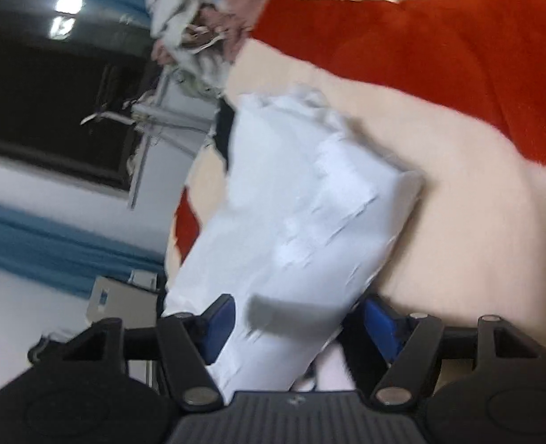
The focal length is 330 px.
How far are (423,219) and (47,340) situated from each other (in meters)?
2.041

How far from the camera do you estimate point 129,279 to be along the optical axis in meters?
1.851

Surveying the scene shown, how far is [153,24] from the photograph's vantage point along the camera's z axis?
3.542ft

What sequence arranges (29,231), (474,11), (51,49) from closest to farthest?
(474,11), (51,49), (29,231)

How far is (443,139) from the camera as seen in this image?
0.138 meters

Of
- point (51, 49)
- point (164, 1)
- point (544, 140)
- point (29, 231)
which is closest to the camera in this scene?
point (544, 140)

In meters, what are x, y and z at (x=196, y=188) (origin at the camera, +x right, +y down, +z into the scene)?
(-0.140, -0.061, 0.596)

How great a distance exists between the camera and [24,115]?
1.486 meters

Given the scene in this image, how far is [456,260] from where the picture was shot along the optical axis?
11.6 cm

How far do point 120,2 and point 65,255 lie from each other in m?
1.462

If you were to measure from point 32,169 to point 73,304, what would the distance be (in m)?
0.898

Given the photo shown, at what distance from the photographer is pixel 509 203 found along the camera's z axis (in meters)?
0.100

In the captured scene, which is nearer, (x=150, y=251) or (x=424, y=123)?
(x=424, y=123)

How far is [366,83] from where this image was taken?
208mm

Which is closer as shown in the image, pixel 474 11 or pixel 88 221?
pixel 474 11

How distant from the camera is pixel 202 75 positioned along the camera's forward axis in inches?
45.14

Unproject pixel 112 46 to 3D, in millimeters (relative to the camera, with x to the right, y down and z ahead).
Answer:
(-898, -951, 1478)

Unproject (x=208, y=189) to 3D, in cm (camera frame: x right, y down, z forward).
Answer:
(-10.7, -5.3, 53.9)

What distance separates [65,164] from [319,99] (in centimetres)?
196.4

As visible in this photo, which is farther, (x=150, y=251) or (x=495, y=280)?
(x=150, y=251)

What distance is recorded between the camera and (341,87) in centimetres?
23.5

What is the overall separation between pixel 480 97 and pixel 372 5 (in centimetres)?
17.2

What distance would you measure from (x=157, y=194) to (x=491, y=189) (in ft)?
6.196
